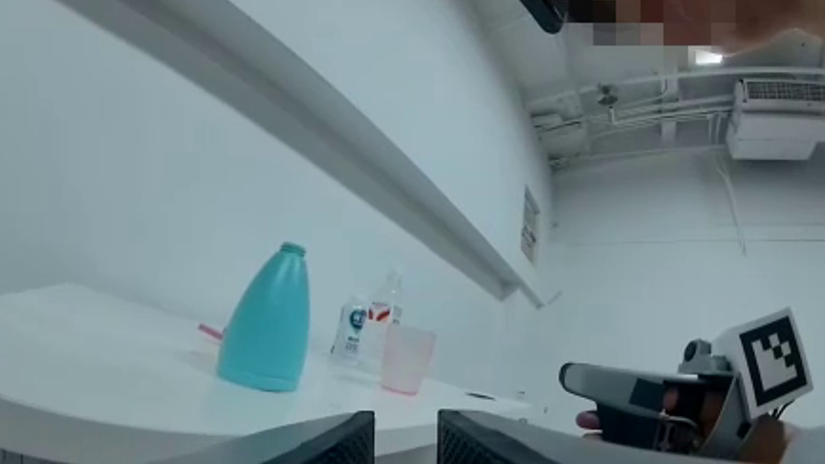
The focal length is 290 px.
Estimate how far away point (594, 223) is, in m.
2.457
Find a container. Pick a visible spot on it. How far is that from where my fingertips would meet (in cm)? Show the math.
Where the fingertips would meet: pixel (422, 406), depth ~ 11.0 cm
Container: pixel (267, 320), depth ~ 23.9 cm
Forward = object depth - fingertip depth = 23.9 - 11.0 = 12.9 cm
Right of the fingertips ~ -12.8 cm
Down from the fingertips ~ -1.2 cm
Straight-line distance = sqrt(forward**2 + right**2 + down**2) = sqrt(12.9**2 + (-12.8)**2 + (-1.2)**2) = 18.2 cm
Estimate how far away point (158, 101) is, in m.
0.524
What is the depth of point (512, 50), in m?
1.803
